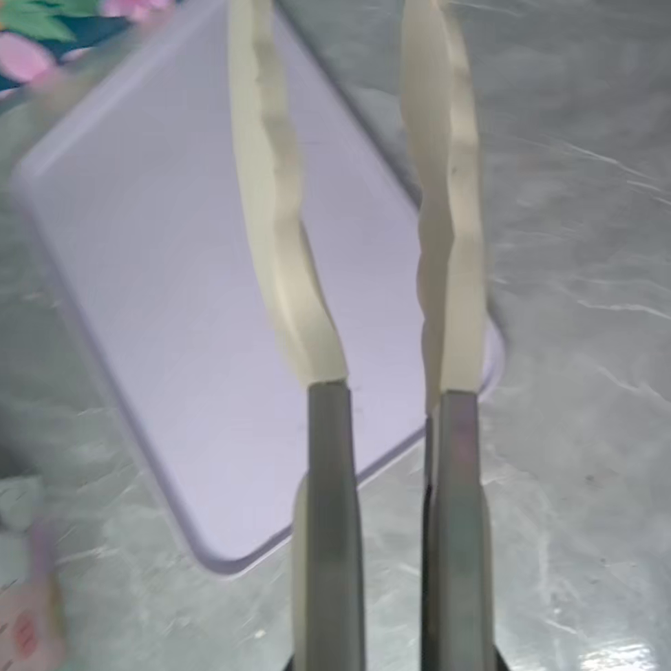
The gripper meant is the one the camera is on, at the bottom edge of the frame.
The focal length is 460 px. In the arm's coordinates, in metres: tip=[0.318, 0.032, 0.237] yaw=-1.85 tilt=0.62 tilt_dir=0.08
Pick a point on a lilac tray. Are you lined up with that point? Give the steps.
Lilac tray: pixel (126, 187)
Where the gripper would land if lowered vertically: (471, 517)
Error right in the image ≈ -0.279 m
Error up in the image ≈ 0.248 m
Image right, in the arm's axes = (cos(yaw), sin(yaw)) = (cos(-1.85), sin(-1.85)) = (-0.276, -0.961)
Image up, in the arm's axes = (-sin(yaw), cos(yaw)) = (0.961, -0.276)
Move = error right × image right + error up × image up = -0.279 × (-0.276, -0.961) + 0.248 × (0.961, -0.276) = (0.315, 0.200) m
New position = tip + move = (0.318, 0.032) + (0.315, 0.200) = (0.633, 0.232) m
Distance to move = √(0.315² + 0.200²) = 0.373 m
Lined up (within 0.02 m)? 0.373 ≥ 0.02, so no
